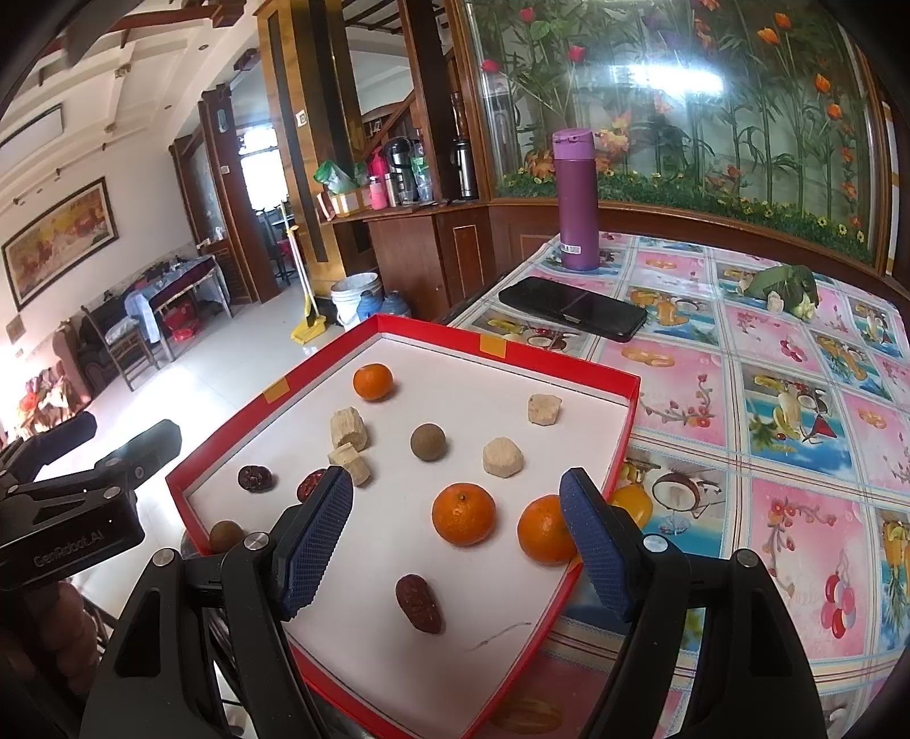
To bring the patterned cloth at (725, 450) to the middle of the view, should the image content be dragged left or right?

Left

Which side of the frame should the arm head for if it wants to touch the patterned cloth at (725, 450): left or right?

Right

